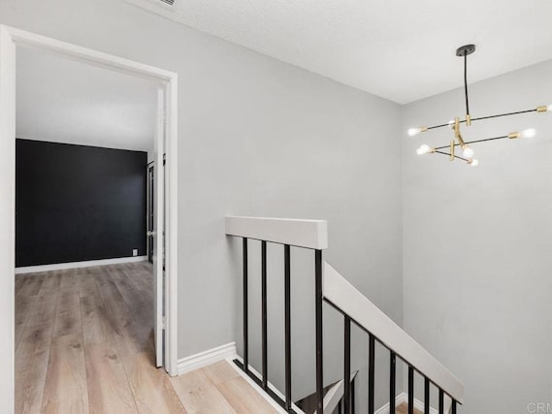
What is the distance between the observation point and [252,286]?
215cm

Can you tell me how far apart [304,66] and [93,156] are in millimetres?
5038

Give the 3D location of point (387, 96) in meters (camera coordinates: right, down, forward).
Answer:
(1.28, -1.28, 3.29)

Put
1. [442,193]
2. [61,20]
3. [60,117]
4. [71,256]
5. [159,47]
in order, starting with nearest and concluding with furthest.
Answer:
[61,20]
[159,47]
[442,193]
[60,117]
[71,256]

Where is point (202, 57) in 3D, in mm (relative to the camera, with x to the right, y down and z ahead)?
(-520, -1045, 1938)

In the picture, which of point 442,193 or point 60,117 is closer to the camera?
point 442,193

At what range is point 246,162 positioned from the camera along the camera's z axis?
2.15 m

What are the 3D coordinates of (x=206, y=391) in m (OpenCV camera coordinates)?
(-0.41, 1.07, 1.61)

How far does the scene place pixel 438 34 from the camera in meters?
2.09

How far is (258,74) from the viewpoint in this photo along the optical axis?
88.3 inches

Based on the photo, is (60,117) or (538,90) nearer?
(538,90)

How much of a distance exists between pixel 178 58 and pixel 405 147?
2.83 meters

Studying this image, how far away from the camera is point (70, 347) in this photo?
6.85ft

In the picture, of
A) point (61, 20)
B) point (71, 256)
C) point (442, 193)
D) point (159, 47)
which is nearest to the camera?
point (61, 20)

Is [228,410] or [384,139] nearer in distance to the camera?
[228,410]

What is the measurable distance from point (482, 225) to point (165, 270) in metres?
3.07

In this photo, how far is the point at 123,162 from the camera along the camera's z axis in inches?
234

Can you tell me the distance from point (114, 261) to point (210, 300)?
4.88m

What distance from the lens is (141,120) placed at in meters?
4.04

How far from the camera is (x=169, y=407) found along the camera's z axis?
1.47 meters

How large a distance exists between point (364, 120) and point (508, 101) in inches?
51.1

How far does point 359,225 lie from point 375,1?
200 centimetres

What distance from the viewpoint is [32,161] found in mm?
4964
